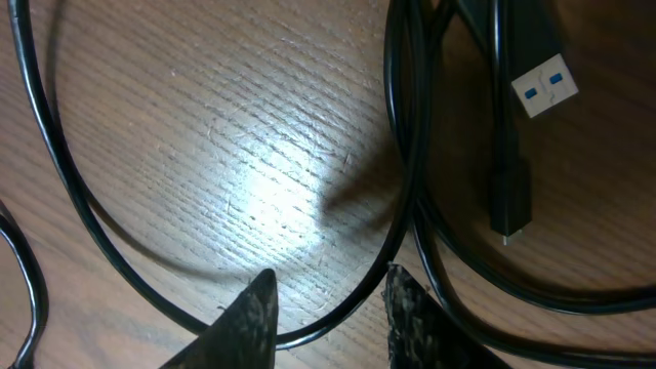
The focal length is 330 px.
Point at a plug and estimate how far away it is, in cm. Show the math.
Position in the image: (545, 86)
Endpoints: (535, 68), (555, 103)
Size in pixels = √((555 − 535)² + (103 − 68)²) = 40 px
Real size ≈ 1.1 cm
Depth = focal length × real size / size in pixels = 330 × 1.1 / 40 = 9.1 cm
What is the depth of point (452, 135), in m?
0.096
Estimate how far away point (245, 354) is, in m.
0.072
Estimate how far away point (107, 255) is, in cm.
14.0
